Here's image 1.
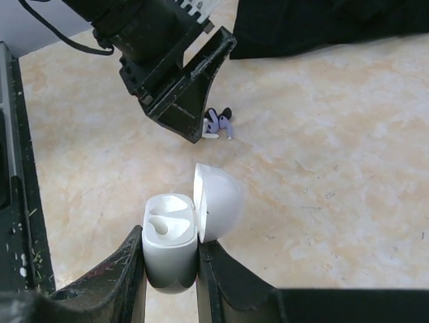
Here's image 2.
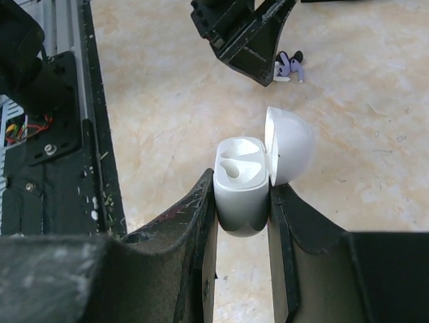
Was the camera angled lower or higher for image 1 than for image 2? Higher.
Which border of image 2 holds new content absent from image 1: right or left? Left.
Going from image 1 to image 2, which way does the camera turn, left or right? Left.
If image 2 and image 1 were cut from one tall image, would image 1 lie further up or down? Up.
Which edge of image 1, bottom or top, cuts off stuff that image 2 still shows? Bottom.
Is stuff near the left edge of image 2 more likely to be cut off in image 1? Yes.
